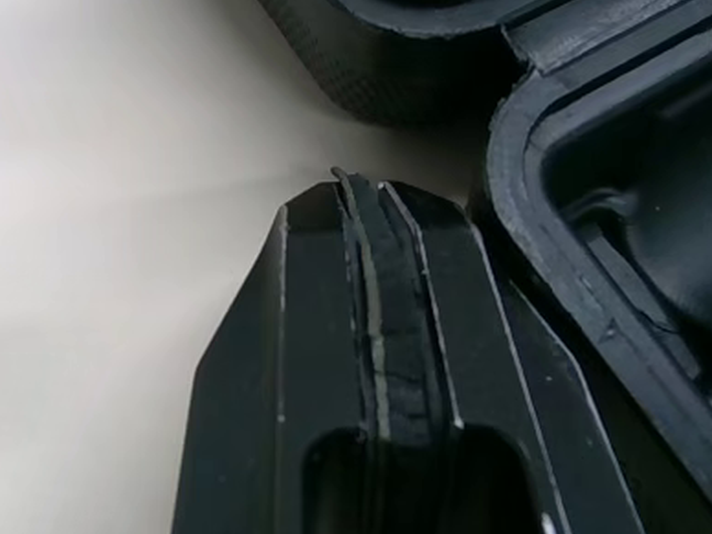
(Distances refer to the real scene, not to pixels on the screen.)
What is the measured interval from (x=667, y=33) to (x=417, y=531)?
0.066 meters

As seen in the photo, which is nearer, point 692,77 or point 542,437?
point 542,437

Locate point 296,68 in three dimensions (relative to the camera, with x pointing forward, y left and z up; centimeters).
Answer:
(11.3, 1.0, 3.2)

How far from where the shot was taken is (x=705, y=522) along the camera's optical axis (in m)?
0.068

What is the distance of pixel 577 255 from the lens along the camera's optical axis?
0.075m

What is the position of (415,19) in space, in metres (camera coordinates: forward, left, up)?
(0.085, -0.007, 0.030)

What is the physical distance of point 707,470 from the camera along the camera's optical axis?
68mm

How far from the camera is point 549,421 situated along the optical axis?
2.27 inches

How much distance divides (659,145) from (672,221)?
0.034 feet

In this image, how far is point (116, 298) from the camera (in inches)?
3.88

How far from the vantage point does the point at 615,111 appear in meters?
0.084

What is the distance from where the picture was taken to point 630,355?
7.1cm

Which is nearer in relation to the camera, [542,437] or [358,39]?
[542,437]

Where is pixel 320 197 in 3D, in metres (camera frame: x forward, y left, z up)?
(0.078, 0.004, 0.008)

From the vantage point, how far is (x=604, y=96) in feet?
0.277

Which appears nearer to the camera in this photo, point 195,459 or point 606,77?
point 195,459

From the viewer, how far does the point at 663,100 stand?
8.9 centimetres

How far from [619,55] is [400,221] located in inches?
1.44

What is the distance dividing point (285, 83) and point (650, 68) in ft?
0.178

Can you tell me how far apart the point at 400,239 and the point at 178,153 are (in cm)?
5.0
